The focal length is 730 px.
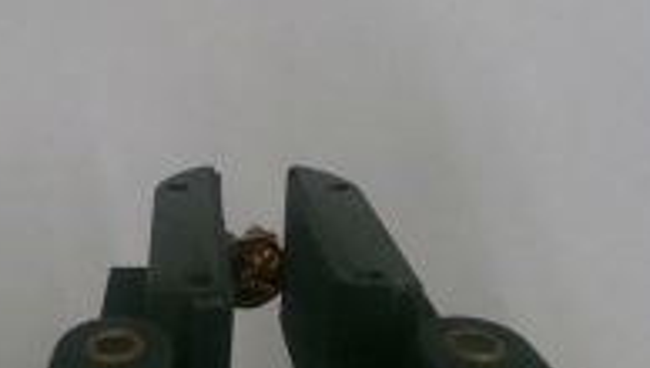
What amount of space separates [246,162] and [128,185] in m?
0.027

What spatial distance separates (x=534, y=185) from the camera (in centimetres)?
18.5

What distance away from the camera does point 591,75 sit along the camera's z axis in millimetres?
198

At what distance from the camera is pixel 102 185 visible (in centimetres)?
15.4

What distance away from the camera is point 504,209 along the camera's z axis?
181 mm

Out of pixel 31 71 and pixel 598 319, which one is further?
pixel 598 319

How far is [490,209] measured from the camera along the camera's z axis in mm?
180

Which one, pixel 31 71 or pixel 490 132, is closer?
pixel 31 71

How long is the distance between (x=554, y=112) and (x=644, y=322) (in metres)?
0.053

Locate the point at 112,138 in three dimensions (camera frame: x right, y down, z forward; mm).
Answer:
(-48, -10, 158)

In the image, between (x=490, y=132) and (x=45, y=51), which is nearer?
(x=45, y=51)

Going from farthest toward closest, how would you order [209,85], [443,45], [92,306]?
[443,45]
[209,85]
[92,306]

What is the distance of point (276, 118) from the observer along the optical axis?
171mm

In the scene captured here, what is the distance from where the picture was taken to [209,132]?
165 mm

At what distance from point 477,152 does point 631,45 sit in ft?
0.178

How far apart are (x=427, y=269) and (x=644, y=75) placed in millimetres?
80

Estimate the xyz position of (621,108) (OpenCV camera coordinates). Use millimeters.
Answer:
(71, -19, 198)

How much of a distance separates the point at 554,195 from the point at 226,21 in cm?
8.8

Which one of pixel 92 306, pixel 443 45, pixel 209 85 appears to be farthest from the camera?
pixel 443 45

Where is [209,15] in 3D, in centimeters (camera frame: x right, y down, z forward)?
(-2.8, -4.1, 17.3)

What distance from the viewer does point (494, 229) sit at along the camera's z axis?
178 mm

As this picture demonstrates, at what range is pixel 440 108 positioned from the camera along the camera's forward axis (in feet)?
0.603

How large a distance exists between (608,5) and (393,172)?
7.8 cm
